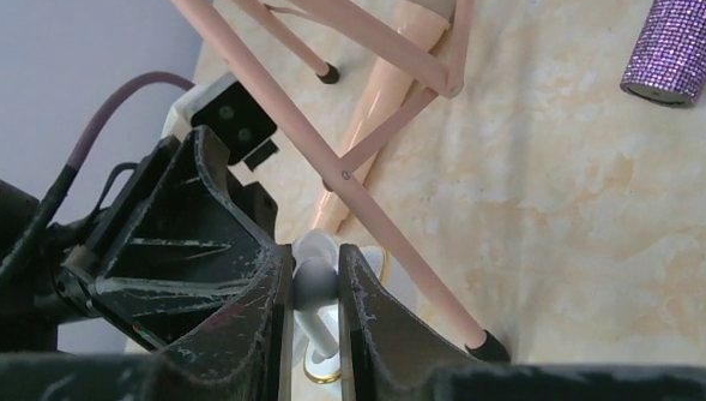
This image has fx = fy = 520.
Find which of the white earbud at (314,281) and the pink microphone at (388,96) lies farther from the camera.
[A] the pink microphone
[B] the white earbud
[A]
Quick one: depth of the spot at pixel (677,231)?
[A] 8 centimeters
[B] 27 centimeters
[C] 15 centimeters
[B]
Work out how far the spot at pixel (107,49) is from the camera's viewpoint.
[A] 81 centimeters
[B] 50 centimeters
[A]
